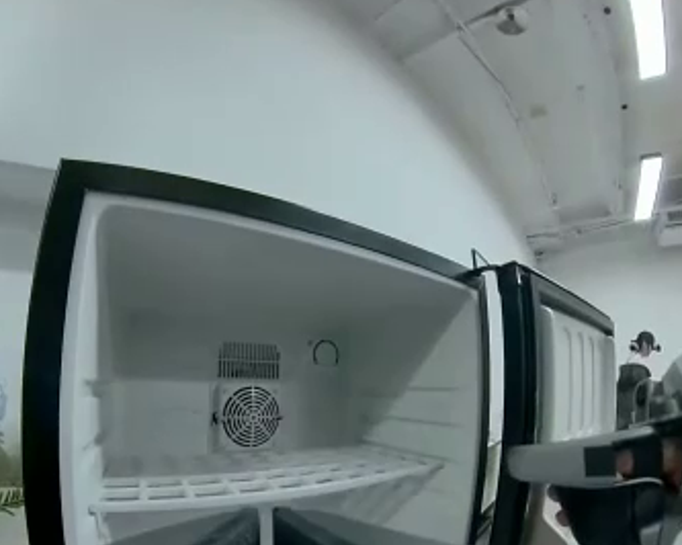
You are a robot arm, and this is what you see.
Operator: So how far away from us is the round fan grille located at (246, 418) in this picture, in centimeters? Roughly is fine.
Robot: 33
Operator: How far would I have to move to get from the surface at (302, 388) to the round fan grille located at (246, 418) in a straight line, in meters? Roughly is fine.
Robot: 0.09
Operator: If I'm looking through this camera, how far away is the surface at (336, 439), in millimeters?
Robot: 407
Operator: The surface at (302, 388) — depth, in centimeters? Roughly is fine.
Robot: 40
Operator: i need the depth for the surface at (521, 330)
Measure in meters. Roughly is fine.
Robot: 0.30
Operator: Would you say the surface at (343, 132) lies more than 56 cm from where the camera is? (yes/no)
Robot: yes
